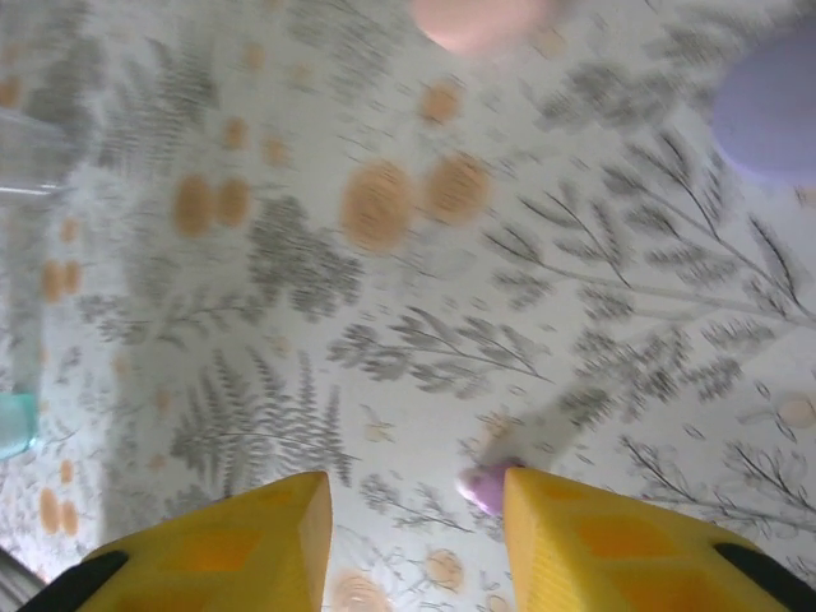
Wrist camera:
If you ran np.flipud on the photo, which side would the charging case seen at x=772, y=115 appear on, left or right? Return JSON. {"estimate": "right"}
Which side of the charging case seen at x=772, y=115 do I nudge, right or left, so it ends up farther from the middle of the image? Return JSON. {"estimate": "left"}
